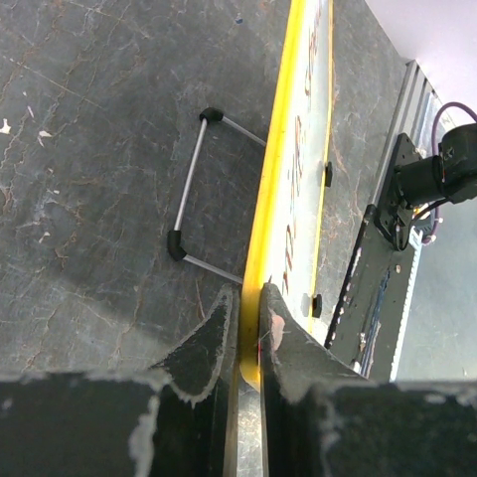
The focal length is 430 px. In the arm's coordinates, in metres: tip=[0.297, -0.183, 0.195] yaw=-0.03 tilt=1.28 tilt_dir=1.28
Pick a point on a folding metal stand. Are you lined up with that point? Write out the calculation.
Folding metal stand: at (212, 114)
Spot straight below the gripper: (72, 332)
Offset right in the image ≈ 0.104 m
Offset up in the image ≈ 0.209 m
Image right, in the arm's axes = (cos(yaw), sin(yaw)) = (cos(-0.03), sin(-0.03)) = (1.000, -0.030)
Image up, in the arm's axes = (-sin(yaw), cos(yaw)) = (0.030, 1.000)
Move = offset right × image right + offset up × image up = 0.104 × (1.000, -0.030) + 0.209 × (0.030, 1.000) = (0.110, 0.206) m
New position = tip + move = (0.297, -0.183) + (0.110, 0.206) = (0.407, 0.023) m
Distance to move = √(0.110² + 0.206²) = 0.234 m
Lined up (within 0.02 m)? 0.234 ≥ 0.02, so no
